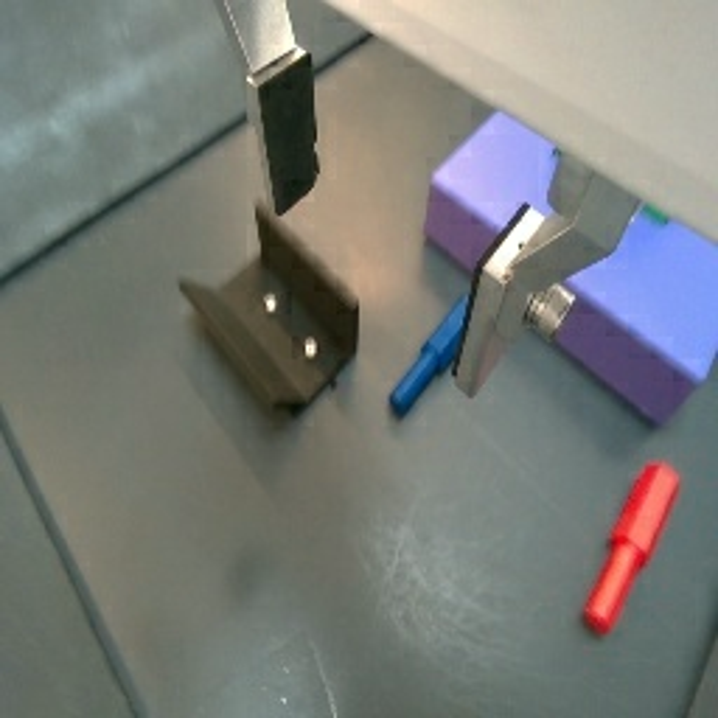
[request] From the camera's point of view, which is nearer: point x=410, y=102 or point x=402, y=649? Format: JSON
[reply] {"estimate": "point x=402, y=649"}
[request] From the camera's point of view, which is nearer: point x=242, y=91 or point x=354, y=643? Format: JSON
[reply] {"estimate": "point x=354, y=643"}
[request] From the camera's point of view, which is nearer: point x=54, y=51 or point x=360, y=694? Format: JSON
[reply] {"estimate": "point x=360, y=694"}
